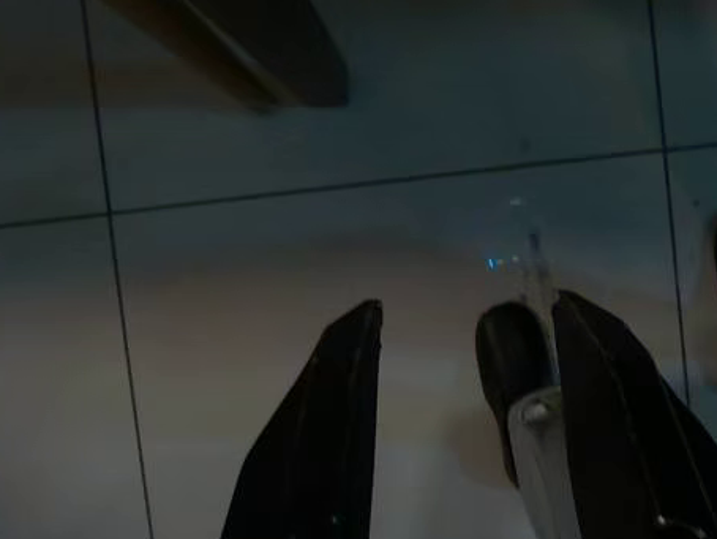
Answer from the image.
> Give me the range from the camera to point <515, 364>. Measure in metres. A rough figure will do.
Maybe 0.61 m.
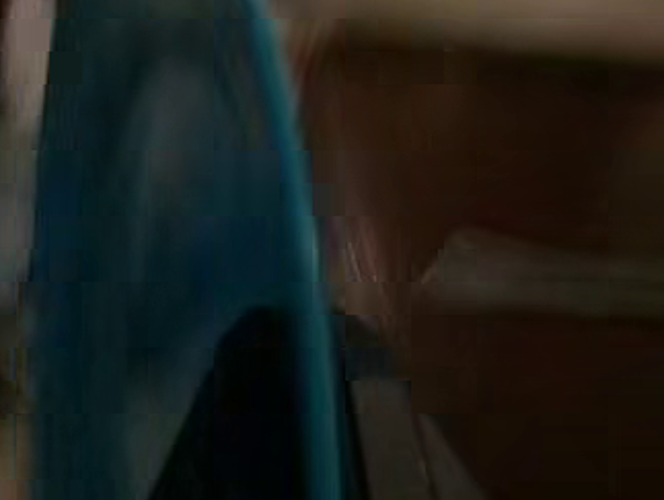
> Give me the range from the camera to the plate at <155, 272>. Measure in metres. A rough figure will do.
Maybe 0.15 m.
